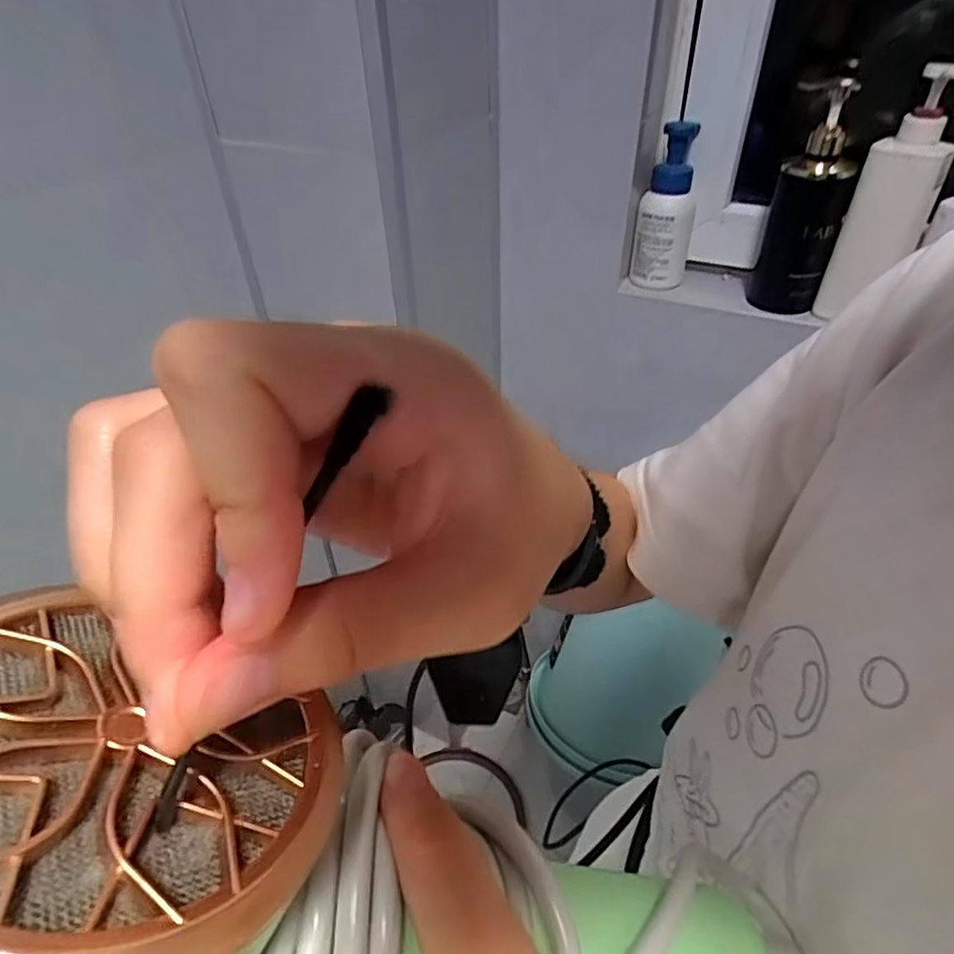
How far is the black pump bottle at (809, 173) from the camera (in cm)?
68.5
